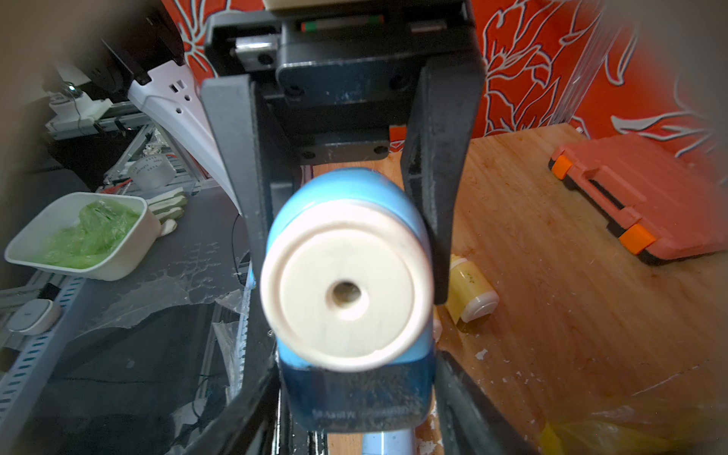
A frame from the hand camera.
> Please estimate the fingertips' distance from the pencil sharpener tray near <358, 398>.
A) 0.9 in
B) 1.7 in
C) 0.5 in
C)
